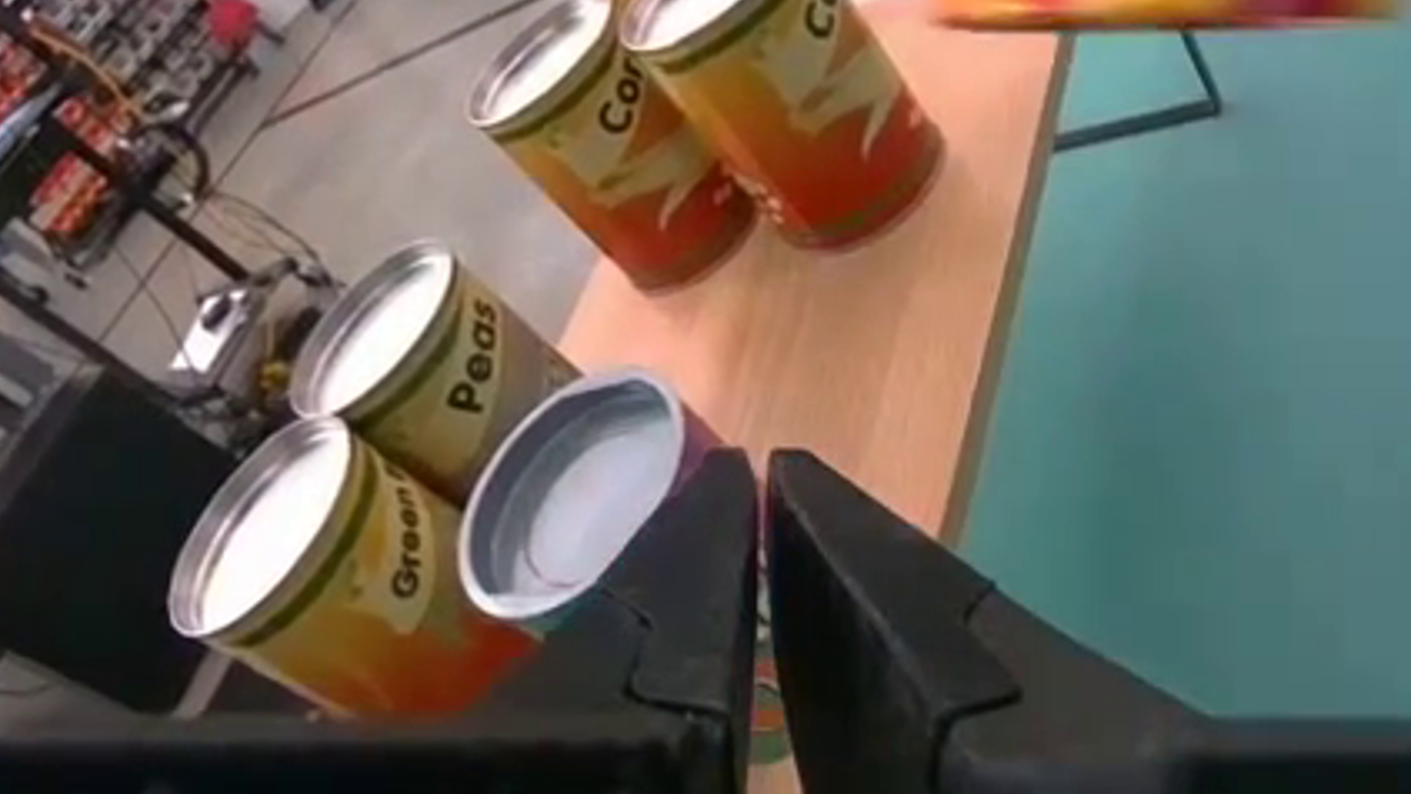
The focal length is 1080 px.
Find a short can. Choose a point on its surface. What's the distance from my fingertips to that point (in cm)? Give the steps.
Where the fingertips would meet: pixel (760, 496), depth ≈ 11.0 cm
Short can: pixel (311, 585), depth ≈ 26.6 cm
Ahead = object depth - fingertip depth = 26.6 - 11.0 = 15.6 cm
Right of the fingertips ≈ -9.6 cm
Down from the fingertips ≈ 5.0 cm
Distance = √(ahead² + right² + down²) = √(15.6² + (-9.6)² + 5.0²) = 19.0 cm
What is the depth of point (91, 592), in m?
2.328
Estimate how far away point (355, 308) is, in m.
0.356
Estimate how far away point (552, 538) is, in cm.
24.8
